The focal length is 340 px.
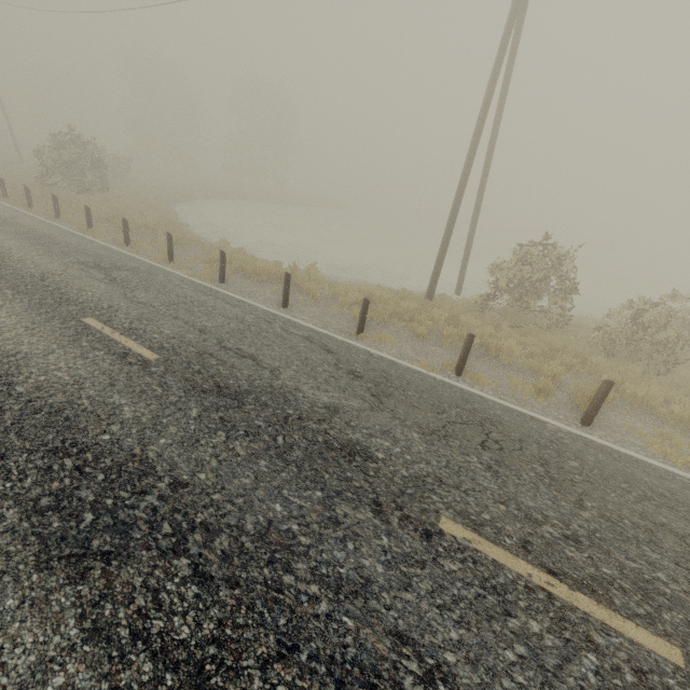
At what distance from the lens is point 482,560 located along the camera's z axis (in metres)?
3.59

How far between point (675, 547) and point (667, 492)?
1.28 meters

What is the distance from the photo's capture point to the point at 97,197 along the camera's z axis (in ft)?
64.2

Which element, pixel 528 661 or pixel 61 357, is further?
pixel 61 357

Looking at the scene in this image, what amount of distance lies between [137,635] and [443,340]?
8.37 metres

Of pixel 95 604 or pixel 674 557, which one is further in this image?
pixel 674 557

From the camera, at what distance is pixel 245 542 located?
338cm

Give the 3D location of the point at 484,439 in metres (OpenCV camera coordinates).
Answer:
(2.23, 1.51, 5.51)

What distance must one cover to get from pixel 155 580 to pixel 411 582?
2.30 m

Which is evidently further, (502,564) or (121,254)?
(121,254)

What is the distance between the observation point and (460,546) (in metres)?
3.70

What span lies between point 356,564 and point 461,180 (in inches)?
435

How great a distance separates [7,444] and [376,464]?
14.4 feet

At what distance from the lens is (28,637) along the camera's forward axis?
2.55m

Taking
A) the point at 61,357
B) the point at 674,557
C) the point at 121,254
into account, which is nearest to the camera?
the point at 674,557

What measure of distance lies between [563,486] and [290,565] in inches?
153

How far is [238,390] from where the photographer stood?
219 inches

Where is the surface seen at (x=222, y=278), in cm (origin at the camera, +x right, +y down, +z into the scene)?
(-388, -210, 1093)

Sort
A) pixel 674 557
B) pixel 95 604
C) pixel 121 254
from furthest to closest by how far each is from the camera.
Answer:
pixel 121 254, pixel 674 557, pixel 95 604

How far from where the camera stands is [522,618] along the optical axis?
10.3 ft

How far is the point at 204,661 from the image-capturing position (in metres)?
2.57
